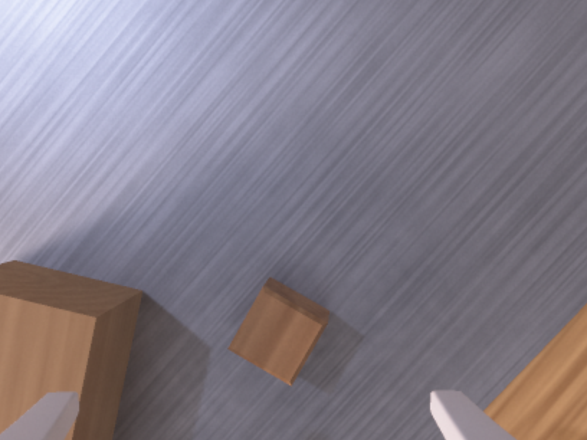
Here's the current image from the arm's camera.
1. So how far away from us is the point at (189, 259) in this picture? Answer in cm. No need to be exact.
Maybe 25 centimeters.
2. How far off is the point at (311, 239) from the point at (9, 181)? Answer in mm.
Roughly 105 millimeters in a straight line.
